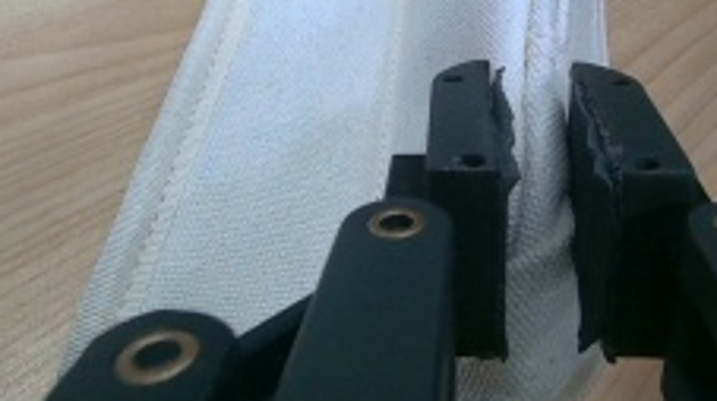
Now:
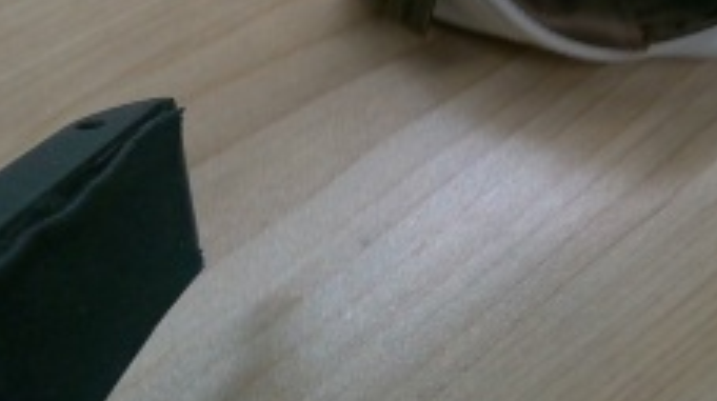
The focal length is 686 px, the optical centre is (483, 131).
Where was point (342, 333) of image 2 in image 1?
out of view
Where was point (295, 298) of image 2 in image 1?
out of view
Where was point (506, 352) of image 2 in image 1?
out of view
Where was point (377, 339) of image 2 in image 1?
out of view
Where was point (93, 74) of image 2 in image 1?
out of view
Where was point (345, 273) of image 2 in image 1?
out of view
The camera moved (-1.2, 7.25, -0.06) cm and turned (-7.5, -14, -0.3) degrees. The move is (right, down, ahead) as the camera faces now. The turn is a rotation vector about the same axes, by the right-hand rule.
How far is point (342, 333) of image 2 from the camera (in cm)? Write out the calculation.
In image 1: out of view, so can't triangulate
Estimated depth ≈ 11.7 cm
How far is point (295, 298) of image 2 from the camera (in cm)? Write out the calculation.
In image 1: out of view, so can't triangulate
Estimated depth ≈ 11.9 cm
